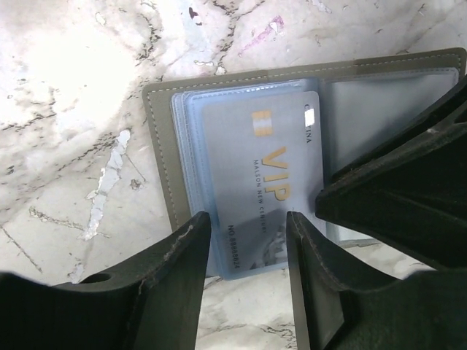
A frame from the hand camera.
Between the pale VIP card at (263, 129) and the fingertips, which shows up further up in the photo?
the pale VIP card at (263, 129)
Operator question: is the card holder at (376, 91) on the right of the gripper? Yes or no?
yes
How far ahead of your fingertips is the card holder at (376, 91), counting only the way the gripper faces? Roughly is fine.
5 centimetres
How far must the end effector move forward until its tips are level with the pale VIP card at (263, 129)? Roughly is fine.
3 centimetres
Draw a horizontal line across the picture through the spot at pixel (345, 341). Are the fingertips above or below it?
above
